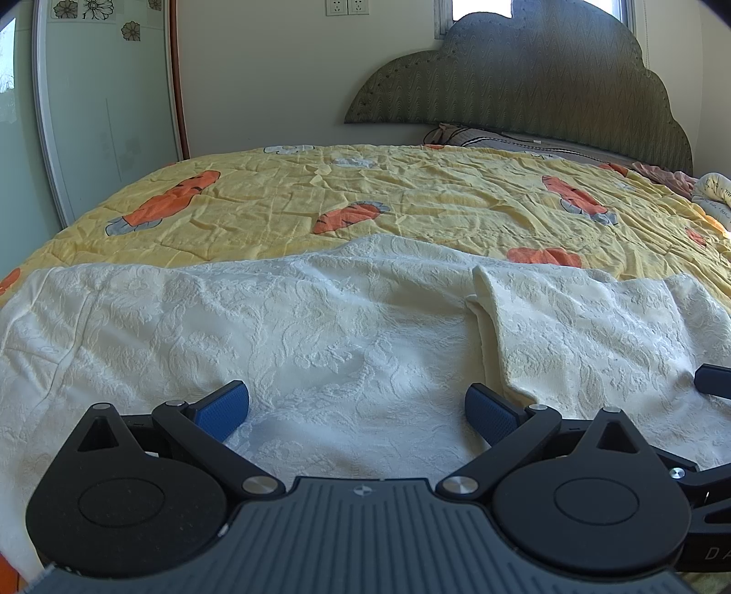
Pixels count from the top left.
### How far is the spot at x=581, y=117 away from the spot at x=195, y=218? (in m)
1.700 m.

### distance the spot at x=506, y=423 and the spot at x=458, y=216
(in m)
0.285 m.

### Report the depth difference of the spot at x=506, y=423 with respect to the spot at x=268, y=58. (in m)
-1.012 m.

